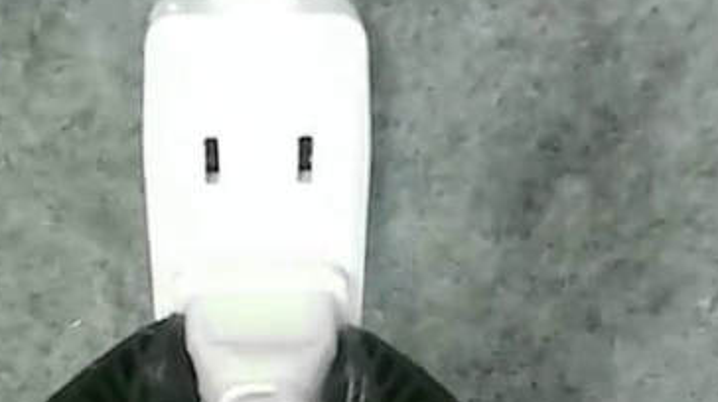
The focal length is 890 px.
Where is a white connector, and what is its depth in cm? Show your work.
Location: (255, 60)
Edge pixels: (148, 224), (365, 224)
Size in the image = 365 − 148 = 217 px
Actual size ≈ 2.7 cm
Distance from the camera = focal length × actual size / size in the image = 890 × 2.7 / 217 = 11.1 cm
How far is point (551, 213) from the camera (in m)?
0.126
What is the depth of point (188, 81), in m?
0.102
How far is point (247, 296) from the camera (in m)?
0.113
